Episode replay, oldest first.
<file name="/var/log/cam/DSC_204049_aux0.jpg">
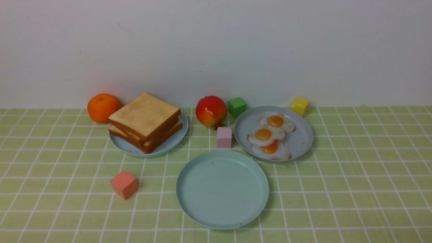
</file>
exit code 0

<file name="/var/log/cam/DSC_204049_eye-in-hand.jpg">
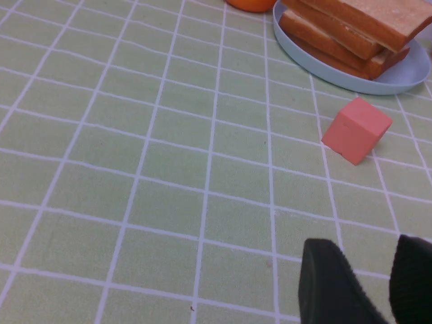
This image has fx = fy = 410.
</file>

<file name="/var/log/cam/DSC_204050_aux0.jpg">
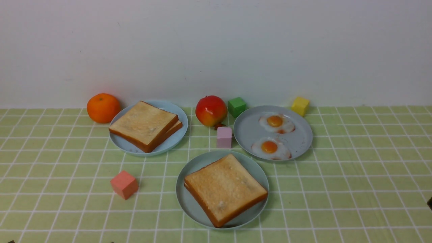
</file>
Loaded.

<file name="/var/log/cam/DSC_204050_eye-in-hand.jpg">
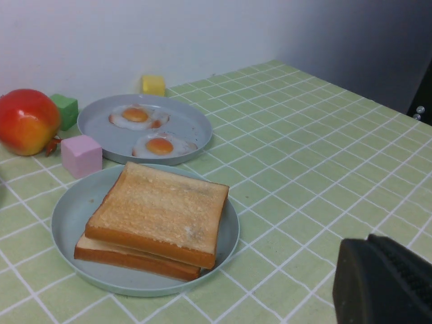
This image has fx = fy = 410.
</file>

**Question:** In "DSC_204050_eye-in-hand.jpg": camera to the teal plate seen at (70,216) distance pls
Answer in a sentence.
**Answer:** In camera coordinates, the teal plate seen at (70,216) has a depth of 41.2cm.

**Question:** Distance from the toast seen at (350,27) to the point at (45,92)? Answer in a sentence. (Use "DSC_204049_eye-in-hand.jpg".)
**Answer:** As the crow flies, the point at (45,92) to the toast seen at (350,27) is 27.8cm.

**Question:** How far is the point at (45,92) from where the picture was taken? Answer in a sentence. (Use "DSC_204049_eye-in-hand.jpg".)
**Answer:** From the lens, the point at (45,92) is about 29.6cm away.

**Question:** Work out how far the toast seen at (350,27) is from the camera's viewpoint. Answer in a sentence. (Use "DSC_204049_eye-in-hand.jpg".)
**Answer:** The toast seen at (350,27) appears at a camera distance of 38.8cm.

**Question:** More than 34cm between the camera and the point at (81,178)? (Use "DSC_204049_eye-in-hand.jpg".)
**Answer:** Nope.

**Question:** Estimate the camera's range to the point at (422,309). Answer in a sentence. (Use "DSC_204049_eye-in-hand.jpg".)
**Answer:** The point at (422,309) sits 10.3cm from the camera.

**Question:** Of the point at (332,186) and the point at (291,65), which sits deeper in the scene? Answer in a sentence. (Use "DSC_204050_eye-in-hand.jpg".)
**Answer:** Looking at the point at (332,186) and the point at (291,65), the one further back is the point at (291,65).

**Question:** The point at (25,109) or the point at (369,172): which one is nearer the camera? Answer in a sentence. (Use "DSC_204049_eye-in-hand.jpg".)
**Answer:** The nearer to the camera, of the point at (25,109) and the point at (369,172), is the point at (25,109).

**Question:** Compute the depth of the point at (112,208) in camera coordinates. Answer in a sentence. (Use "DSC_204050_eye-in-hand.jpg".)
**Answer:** The scene depth at the point at (112,208) is 36.7cm.

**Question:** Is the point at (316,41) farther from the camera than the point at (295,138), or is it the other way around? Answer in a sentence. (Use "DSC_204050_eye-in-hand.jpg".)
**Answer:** Of the point at (316,41) and the point at (295,138), the camera is farther from the point at (316,41).

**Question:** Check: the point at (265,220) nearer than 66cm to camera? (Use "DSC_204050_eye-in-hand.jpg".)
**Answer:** Yep.

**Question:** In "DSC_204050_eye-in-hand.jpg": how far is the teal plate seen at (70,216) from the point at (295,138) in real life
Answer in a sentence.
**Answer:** The point at (295,138) and the teal plate seen at (70,216) sit about 37.5cm from each other.

